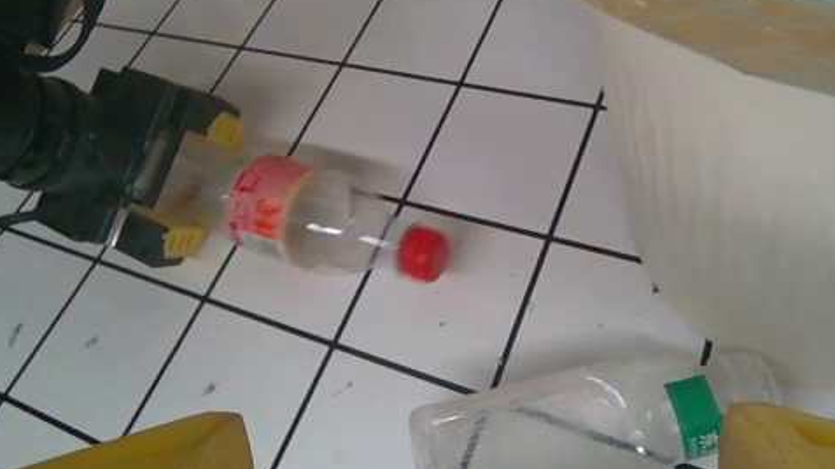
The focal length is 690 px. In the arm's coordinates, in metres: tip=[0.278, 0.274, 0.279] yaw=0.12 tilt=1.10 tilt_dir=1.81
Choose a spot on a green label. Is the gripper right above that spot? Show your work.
Green label: pixel (694, 415)
Going straight down, the gripper lands: below the picture
Gap right in the picture ≈ 0.045 m
Gap up in the picture ≈ 0.068 m
Picture right, in the arm's axes = (cos(yaw), sin(yaw)) = (cos(0.12), sin(0.12)) = (0.993, 0.120)
Picture up, in the arm's axes = (-sin(yaw), cos(yaw)) = (-0.120, 0.993)
Move = gap right * picture right + gap up * picture up = 0.045 * (0.993, 0.120) + 0.068 * (-0.120, 0.993) = (0.037, 0.073) m
New position = tip + move = (0.278, 0.274) + (0.037, 0.073) = (0.315, 0.347) m
Length of the move = sqrt(0.037^2 + 0.073^2) = 0.082 m
Lined up (within 0.02 m)? 0.082 >= 0.02, so no
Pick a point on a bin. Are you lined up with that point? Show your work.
Bin: pixel (818, 219)
Going straight down, the gripper lands: below the picture
Gap right in the picture ≈ 0.080 m
Gap up in the picture ≈ 0.082 m
Picture right, in the arm's axes = (cos(yaw), sin(yaw)) = (cos(0.12), sin(0.12)) = (0.993, 0.120)
Picture up, in the arm's axes = (-sin(yaw), cos(yaw)) = (-0.120, 0.993)
Move = gap right * picture right + gap up * picture up = 0.080 * (0.993, 0.120) + 0.082 * (-0.120, 0.993) = (0.070, 0.091) m
New position = tip + move = (0.278, 0.274) + (0.070, 0.091) = (0.348, 0.365) m
Length of the move = sqrt(0.070^2 + 0.091^2) = 0.115 m
Lined up (within 0.02 m)? 0.115 >= 0.02, so no
